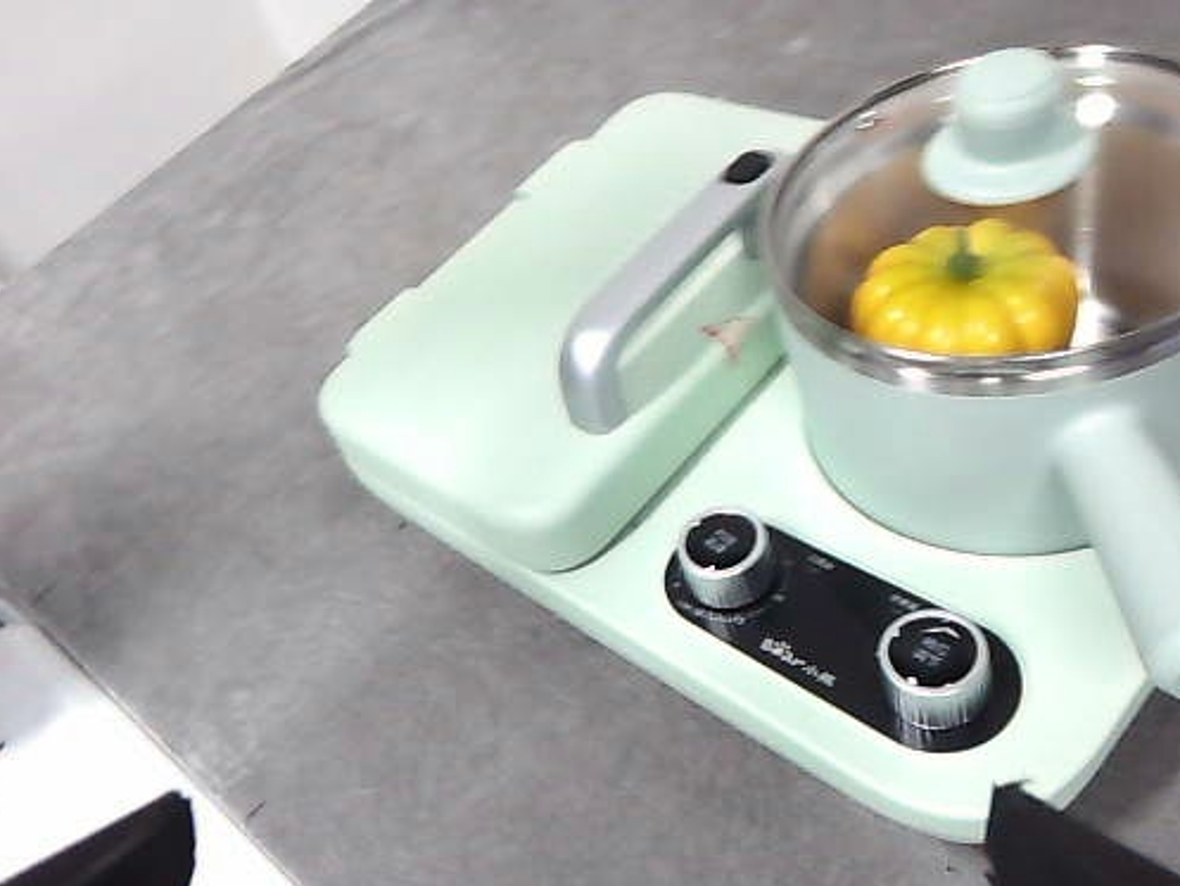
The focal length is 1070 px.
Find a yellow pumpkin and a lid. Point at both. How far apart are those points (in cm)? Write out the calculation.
Yellow pumpkin: at (984, 286), depth ≈ 38.0 cm
Lid: at (1117, 153), depth ≈ 36.0 cm
Difference across the image ≈ 5.4 cm
Depth difference = 38.0 - 36.0 = 2.0 cm
Total distance = √(difference across the image² + depth difference²) = √(5.4² + 2.0²) = 5.8 cm
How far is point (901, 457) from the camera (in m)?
0.352
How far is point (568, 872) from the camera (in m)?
0.405
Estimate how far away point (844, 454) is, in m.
0.379
